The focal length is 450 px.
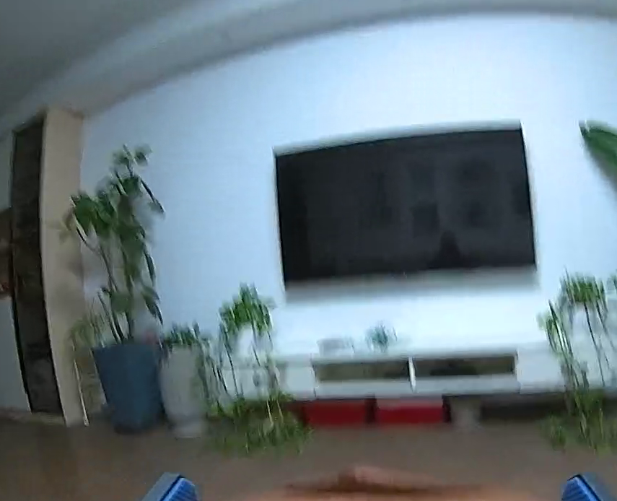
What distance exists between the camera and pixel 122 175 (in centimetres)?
263.7

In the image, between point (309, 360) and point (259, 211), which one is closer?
point (309, 360)

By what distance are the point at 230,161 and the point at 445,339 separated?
159.6cm

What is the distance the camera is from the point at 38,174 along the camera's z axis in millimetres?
2794

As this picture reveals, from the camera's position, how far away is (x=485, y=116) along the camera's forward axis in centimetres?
214.1

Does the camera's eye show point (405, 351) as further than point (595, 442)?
Yes

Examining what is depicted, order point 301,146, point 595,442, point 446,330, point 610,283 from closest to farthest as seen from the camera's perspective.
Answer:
point 595,442, point 610,283, point 446,330, point 301,146

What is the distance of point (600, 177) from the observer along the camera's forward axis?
190.9 cm

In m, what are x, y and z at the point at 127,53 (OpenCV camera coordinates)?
(-1.233, -1.365, 2.597)

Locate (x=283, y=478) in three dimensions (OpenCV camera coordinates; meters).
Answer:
(-0.124, 0.901, 1.604)

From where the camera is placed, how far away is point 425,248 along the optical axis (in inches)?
85.95

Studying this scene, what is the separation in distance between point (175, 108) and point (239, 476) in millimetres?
2277

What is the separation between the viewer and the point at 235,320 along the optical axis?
88.53 inches

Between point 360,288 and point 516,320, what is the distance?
32.35 inches

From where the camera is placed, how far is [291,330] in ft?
7.84

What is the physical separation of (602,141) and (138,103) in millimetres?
2894

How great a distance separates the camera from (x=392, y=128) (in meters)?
2.30

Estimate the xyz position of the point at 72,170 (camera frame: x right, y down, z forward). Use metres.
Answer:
(-1.770, -0.678, 2.966)

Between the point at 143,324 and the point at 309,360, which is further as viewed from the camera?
the point at 143,324

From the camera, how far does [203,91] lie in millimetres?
2725

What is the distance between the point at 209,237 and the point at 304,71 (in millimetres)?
1124

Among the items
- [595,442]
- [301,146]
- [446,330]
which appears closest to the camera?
[595,442]

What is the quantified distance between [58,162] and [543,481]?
3.48 meters
